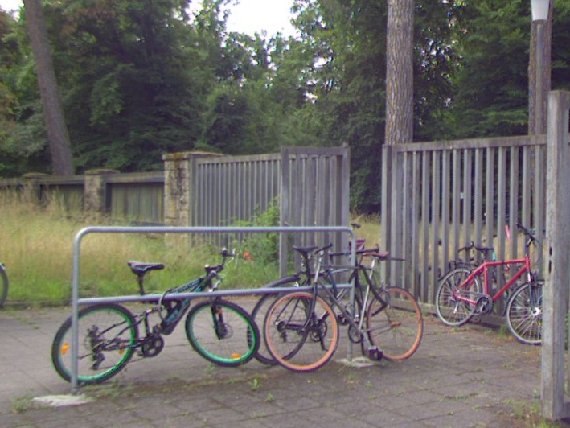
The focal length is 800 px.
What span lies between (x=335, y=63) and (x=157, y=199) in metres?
25.2

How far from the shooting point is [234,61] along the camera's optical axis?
8006cm

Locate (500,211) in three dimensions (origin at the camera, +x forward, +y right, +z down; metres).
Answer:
(8.96, 2.49, -0.03)

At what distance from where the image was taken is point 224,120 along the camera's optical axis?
45171mm

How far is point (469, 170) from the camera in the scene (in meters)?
9.45

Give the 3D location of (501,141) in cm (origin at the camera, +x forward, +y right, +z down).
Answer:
(896, 250, -81)

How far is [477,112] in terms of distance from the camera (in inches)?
1506

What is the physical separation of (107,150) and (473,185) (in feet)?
138

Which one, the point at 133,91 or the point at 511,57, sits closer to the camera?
the point at 511,57

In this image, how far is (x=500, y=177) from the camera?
896 centimetres

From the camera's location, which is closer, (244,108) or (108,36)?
(244,108)

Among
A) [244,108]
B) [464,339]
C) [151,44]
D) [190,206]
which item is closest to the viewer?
[464,339]

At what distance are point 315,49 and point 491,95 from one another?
95.2 feet

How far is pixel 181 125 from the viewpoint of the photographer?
51.3 metres

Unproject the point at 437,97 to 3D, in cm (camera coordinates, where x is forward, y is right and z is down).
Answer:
(4217, 825, -601)

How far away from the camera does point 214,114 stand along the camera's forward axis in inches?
1783

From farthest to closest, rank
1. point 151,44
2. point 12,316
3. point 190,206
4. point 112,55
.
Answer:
point 112,55
point 151,44
point 190,206
point 12,316

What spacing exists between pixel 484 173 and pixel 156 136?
40.6m

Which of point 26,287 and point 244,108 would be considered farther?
point 244,108

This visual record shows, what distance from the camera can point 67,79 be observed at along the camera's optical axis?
175ft

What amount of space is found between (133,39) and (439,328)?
2032 inches

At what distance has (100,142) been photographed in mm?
50071

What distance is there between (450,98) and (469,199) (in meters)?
38.0
